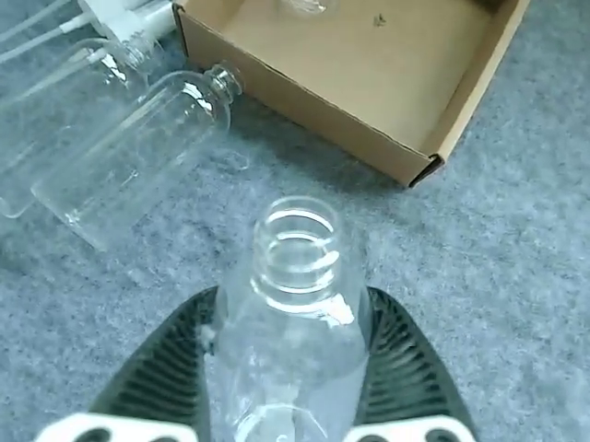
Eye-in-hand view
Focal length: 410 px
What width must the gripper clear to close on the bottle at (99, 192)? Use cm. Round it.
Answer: That'd be about 5 cm.
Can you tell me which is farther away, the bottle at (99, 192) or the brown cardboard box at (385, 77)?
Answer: the brown cardboard box
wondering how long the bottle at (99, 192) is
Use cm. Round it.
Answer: About 11 cm.
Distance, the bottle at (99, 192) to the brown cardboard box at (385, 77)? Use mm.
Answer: It comes to 173 mm.
